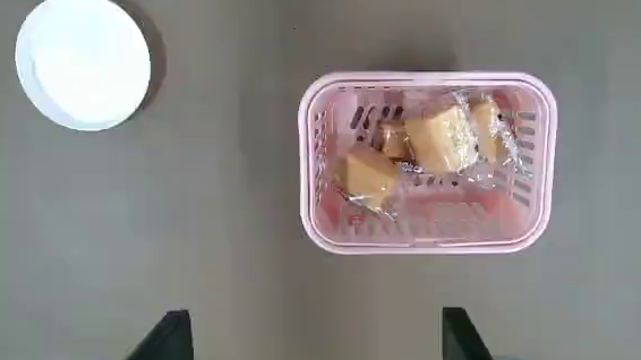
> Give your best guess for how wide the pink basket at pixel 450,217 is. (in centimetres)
approximately 27.5 cm
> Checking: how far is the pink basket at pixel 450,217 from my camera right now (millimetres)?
approximately 577 mm
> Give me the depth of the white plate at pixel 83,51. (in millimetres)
approximately 603 mm
